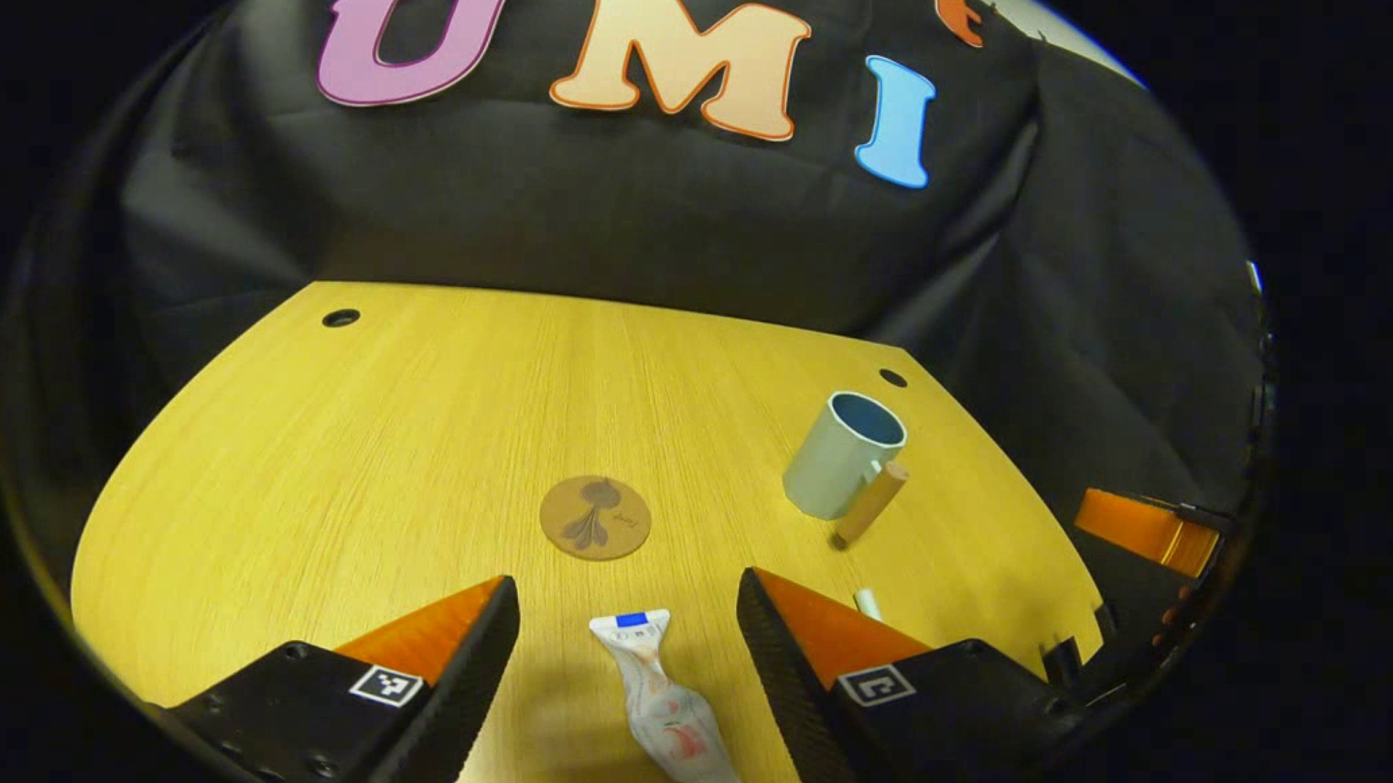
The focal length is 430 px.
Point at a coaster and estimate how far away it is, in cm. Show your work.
Location: (594, 512)
Edge pixels: (540, 518), (650, 518)
Apparent size = 650 - 540 = 110 px
Actual size: about 8.2 cm
Distance from the camera = focal length * actual size / apparent size = 430 * 8.2 / 110 = 32.1 cm
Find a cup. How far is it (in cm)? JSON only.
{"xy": [856, 435], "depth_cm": 28.2}
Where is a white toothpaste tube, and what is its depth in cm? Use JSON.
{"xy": [670, 718], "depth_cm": 18.0}
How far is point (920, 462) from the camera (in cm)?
43.8
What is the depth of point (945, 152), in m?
0.474
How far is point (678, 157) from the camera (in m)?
0.494
